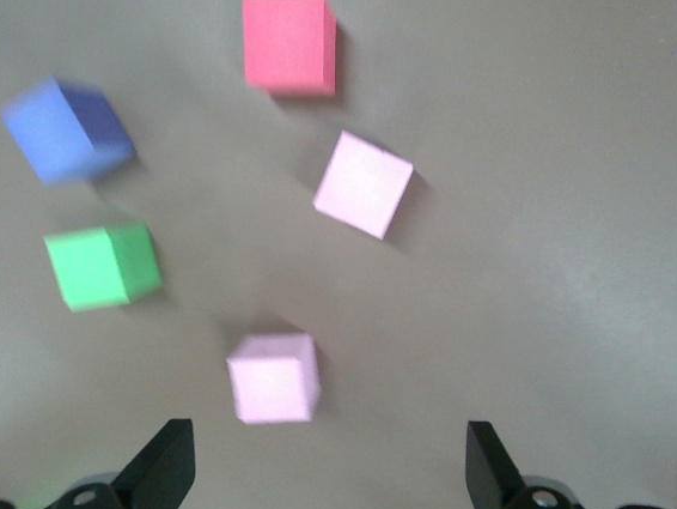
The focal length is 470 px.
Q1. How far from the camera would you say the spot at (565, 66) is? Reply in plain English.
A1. Close to 15.0 inches.

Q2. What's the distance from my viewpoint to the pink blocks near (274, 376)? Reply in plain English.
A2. I'd estimate 16.1 inches.

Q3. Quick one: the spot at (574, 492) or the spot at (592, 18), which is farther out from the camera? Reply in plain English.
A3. the spot at (574, 492)

